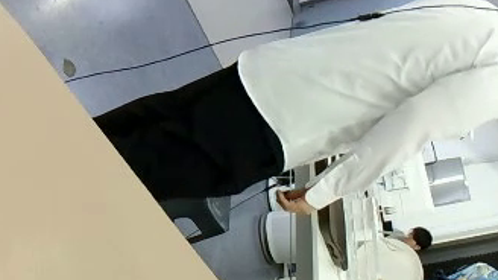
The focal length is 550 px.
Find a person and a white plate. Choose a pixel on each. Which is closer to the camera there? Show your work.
Person: at (380, 99), depth: about 113.4 cm
White plate: at (392, 271), depth: about 198.8 cm
Depths: 113.4 < 198.8
Answer: person
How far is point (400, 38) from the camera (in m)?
1.091
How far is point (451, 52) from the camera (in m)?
1.061
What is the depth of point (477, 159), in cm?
552.5
